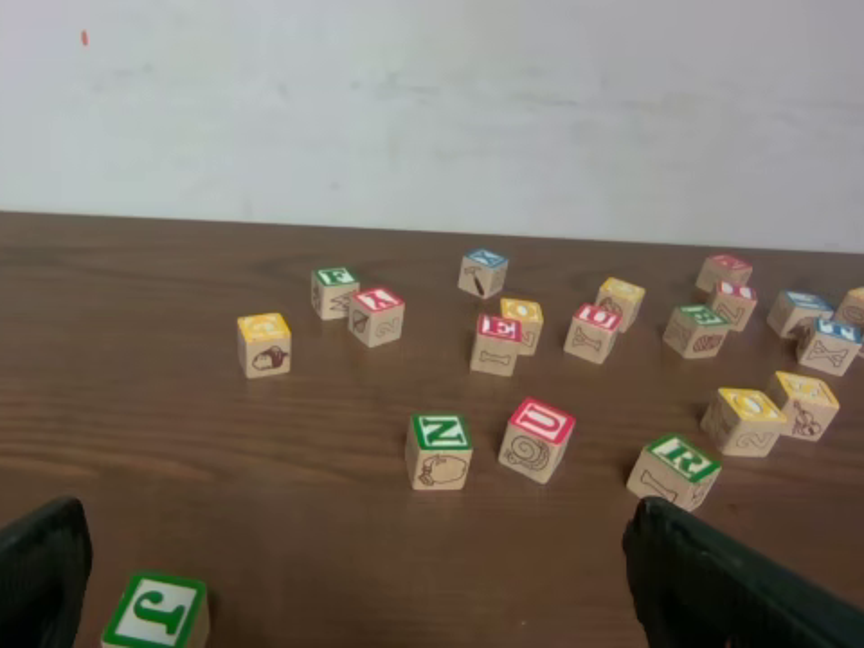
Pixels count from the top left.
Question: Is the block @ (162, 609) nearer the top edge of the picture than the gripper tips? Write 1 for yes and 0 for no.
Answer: 0.

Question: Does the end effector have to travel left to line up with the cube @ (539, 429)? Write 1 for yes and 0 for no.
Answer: 0

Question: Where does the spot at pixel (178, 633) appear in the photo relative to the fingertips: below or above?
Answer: Below.

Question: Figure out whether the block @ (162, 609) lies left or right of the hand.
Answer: Left.

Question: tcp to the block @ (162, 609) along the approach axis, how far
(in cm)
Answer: Roughly 7.8 cm.

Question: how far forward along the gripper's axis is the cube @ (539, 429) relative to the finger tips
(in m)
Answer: Roughly 0.192 m.

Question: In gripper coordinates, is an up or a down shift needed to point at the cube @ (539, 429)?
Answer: Down.

